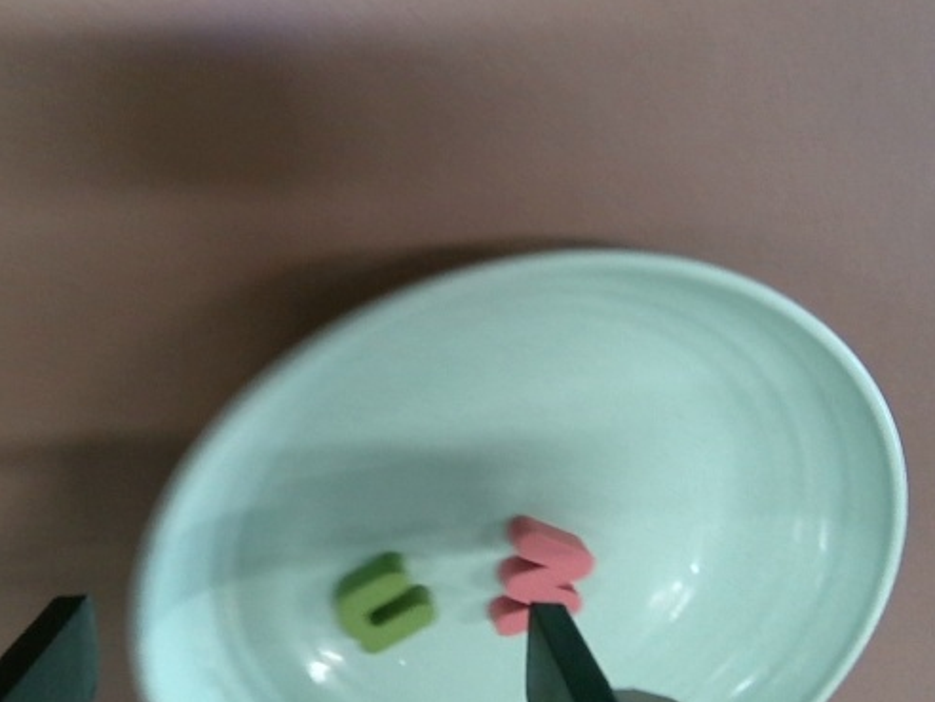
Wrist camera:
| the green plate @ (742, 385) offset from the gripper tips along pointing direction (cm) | 2.5 |
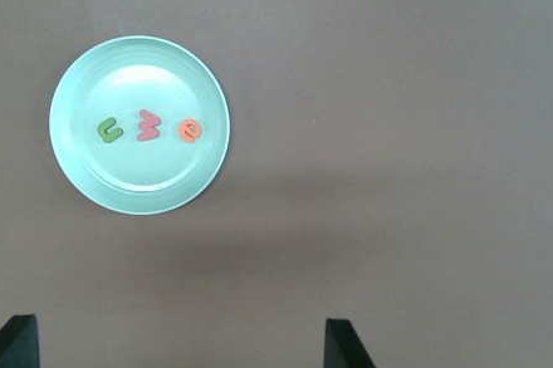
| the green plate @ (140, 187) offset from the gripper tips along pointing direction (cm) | 39.8 |
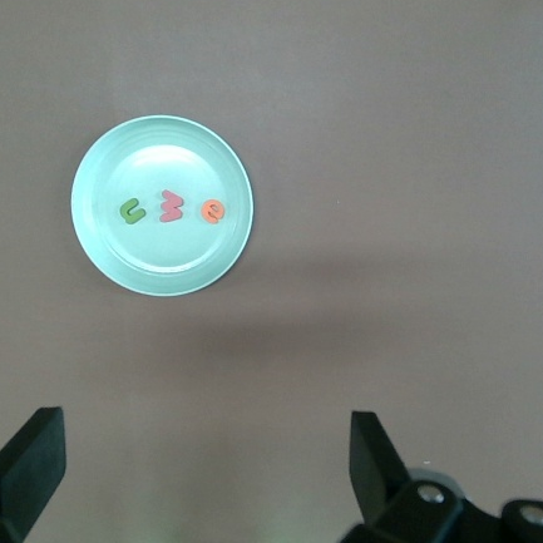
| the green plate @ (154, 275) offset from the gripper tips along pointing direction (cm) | 39.2 |
